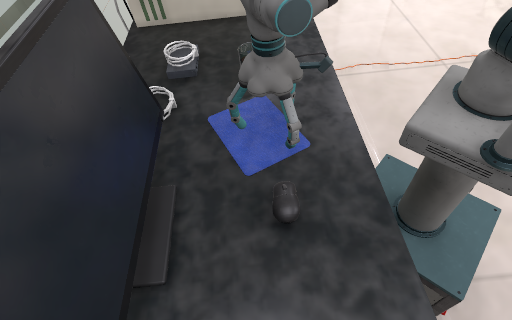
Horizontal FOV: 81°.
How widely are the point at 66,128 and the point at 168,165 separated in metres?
0.371

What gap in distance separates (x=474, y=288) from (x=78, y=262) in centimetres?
158.2

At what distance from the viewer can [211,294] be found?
0.587m

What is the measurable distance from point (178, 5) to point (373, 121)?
141.2cm

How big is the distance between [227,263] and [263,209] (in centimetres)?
14.6

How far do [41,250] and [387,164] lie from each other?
138.6 cm

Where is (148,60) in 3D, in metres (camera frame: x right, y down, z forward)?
(-0.407, -0.377, 1.139)

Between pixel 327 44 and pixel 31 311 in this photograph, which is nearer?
pixel 31 311

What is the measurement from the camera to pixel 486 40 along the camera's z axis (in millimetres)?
2521

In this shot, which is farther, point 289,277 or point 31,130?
point 289,277

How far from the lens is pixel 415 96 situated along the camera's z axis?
215.2cm

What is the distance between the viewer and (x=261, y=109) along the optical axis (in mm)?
910

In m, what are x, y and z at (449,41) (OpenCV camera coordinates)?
(1.641, -1.005, 2.553)

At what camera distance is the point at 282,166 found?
772mm

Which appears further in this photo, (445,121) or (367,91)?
(367,91)

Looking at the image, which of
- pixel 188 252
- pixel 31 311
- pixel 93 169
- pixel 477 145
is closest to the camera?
pixel 31 311

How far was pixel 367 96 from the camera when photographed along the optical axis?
2190mm

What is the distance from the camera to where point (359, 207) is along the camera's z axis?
682 mm

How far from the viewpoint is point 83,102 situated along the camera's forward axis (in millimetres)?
488

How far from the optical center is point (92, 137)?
1.617ft

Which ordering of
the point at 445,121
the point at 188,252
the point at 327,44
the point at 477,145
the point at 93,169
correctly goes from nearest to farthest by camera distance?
1. the point at 93,169
2. the point at 188,252
3. the point at 477,145
4. the point at 445,121
5. the point at 327,44

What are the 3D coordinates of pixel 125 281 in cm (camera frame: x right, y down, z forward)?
(-21.7, 20.2, 50.1)

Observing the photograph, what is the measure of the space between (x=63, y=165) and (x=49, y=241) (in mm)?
105
